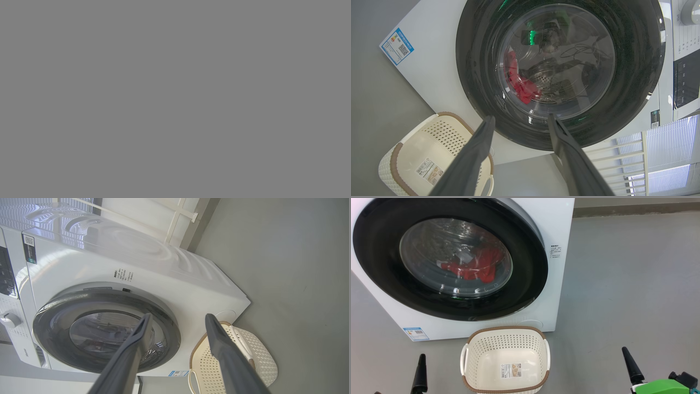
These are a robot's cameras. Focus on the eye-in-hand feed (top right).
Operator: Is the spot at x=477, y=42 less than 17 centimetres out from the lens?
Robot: no
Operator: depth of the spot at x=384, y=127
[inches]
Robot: about 13.2 inches
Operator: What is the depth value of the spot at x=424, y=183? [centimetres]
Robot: about 37.6 centimetres
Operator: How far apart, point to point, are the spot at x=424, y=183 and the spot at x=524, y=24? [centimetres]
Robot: about 52.1 centimetres
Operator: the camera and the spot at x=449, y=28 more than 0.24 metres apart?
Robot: yes
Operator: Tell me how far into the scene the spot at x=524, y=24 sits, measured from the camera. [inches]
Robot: about 12.4 inches
